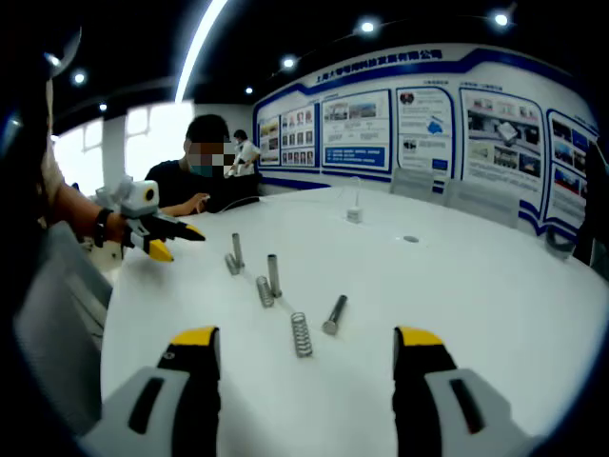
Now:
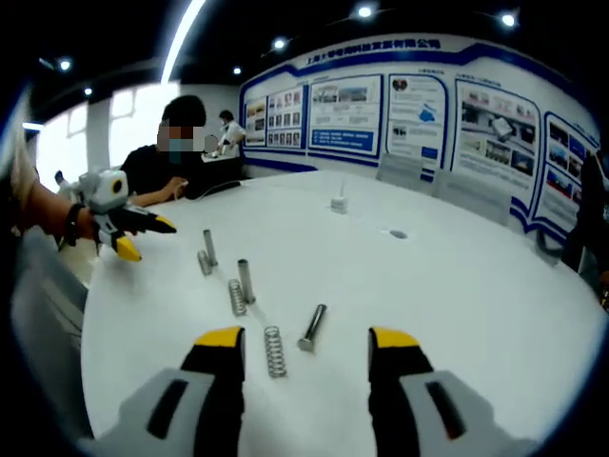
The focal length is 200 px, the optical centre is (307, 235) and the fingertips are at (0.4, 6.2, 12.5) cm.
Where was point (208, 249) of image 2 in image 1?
[236, 252]
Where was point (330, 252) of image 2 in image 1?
[348, 255]
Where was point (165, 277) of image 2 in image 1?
[193, 277]
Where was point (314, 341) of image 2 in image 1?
[337, 325]
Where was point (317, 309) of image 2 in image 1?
[338, 300]
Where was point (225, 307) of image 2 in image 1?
[253, 300]
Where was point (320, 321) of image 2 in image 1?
[341, 309]
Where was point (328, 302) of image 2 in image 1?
[348, 294]
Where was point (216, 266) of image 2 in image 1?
[243, 267]
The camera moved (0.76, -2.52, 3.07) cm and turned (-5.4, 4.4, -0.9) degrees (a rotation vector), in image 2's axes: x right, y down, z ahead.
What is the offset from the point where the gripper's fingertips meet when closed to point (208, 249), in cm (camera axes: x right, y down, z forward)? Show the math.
Match in image 1: (236, 252)
Lens distortion: too large to triangulate
Depth ≈ 26.9 cm
Right of the camera ≈ -14.6 cm
Down from the camera ≈ 2.1 cm
Offset = (right, down, depth) - fingertips = (-14.6, 2.1, 26.9) - (0.4, 6.2, 12.5) = (-15.0, -4.1, 14.4) cm
Would the fingertips close on that exact spot? no
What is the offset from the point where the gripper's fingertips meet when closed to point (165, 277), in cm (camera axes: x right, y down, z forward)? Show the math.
Match in image 1: (193, 277)
Lens distortion: too large to triangulate
Depth ≈ 24.0 cm
Right of the camera ≈ -21.5 cm
Down from the camera ≈ 6.3 cm
Offset = (right, down, depth) - fingertips = (-21.5, 6.3, 24.0) - (0.4, 6.2, 12.5) = (-21.9, 0.1, 11.5) cm
Would the fingertips close on that exact spot? no
